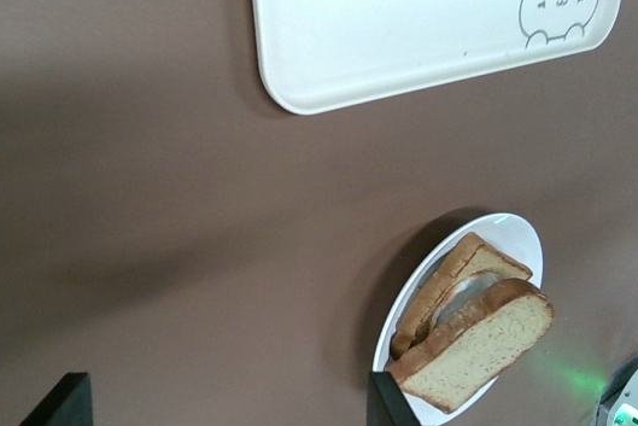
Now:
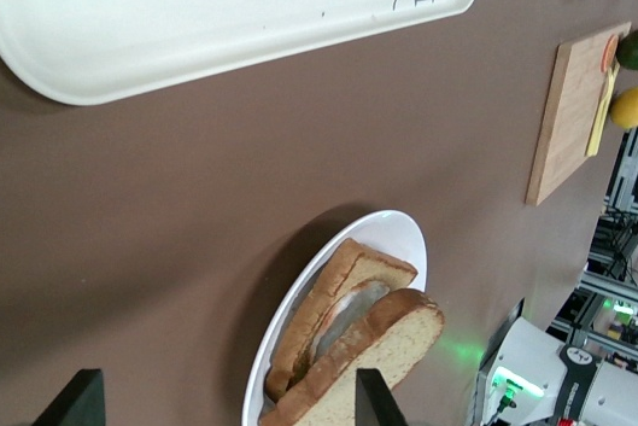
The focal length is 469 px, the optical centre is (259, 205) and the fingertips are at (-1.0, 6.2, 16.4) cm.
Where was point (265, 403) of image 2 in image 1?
[389, 359]
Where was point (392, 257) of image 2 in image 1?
[510, 257]
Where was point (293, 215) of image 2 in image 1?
[427, 208]
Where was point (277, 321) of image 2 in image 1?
[405, 293]
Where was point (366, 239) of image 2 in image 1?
[487, 236]
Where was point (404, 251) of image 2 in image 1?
[521, 253]
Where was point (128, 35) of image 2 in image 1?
[332, 70]
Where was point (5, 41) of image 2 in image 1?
[268, 72]
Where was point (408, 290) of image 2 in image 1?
[521, 280]
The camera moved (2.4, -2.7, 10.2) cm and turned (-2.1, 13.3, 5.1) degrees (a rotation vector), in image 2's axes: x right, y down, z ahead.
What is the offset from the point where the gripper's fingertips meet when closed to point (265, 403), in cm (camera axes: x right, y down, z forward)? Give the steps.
Same point in image 1: (389, 359)
Lens distortion: small
Corrected for the turn = (389, 359) rotated by (2.1, -13.3, -5.1) degrees = (288, 328)
Disparity in y = 328 − 403 = -75 px
Pixels from centre = 328 − 205 = 123 px
Depth = (focal length × move down − pixels from centre × move ahead) ÷ disparity = (469 × (-2.7) − 123 × 10.2) ÷ (-75) = (-1266.3 − 1254.6) ÷ (-75) = -2520.9 ÷ (-75) = 33.6 cm
Right of the camera = (x − centre x) × depth ÷ focal length = (265 − 259) × 33.6 ÷ 469 = 0.4 cm
Down from the camera = (y − centre y) × depth ÷ focal length = (403 − 205) × 33.6 ÷ 469 = 14.2 cm
From the fingertips = (right, down, depth) − fingertips = (0.4, 14.2, 33.6) − (-1.0, 6.2, 16.4) = (1.4, 8.0, 17.2) cm
Between the fingers? no
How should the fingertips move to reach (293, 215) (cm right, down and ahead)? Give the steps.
Same point in image 1: (427, 208)
Lens distortion: small
Corrected for the turn = (427, 208) rotated by (2.1, -13.3, -5.1) degrees = (311, 182)
Disparity in y = 182 − 215 = -33 px
Pixels from centre = 182 − 205 = -23 px
Depth = (focal length × move down − pixels from centre × move ahead) ÷ disparity = (469 × (-2.7) − (-23) × 10.2) ÷ (-33) = (-1266.3 − (-234.6)) ÷ (-33) = -1031.7 ÷ (-33) = 31.3 cm
Right of the camera = (x − centre x) × depth ÷ focal length = (293 − 259) × 31.3 ÷ 469 = 2.3 cm
Down from the camera = (y − centre y) × depth ÷ focal length = (215 − 205) × 31.3 ÷ 469 = 0.7 cm
From the fingertips = (right, down, depth) − fingertips = (2.3, 0.7, 31.3) − (-1.0, 6.2, 16.4) = (3.3, -5.5, 14.9) cm
Between the fingers? no
